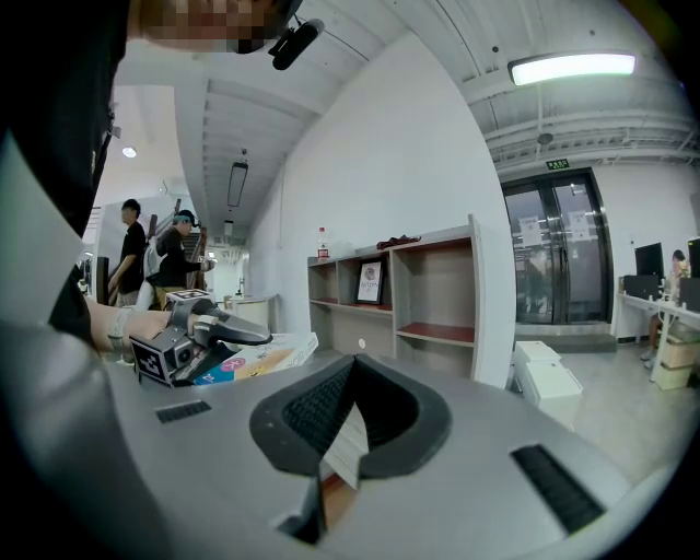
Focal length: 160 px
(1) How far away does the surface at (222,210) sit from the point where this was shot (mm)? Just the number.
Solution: 3074
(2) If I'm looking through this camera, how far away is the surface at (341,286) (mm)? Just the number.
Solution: 806
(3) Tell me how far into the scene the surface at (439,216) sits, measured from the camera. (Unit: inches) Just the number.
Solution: 21.9
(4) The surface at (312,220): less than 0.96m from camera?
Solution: no
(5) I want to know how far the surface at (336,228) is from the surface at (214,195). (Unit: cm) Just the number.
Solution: 323.0
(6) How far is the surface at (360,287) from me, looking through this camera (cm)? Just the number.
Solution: 81.9
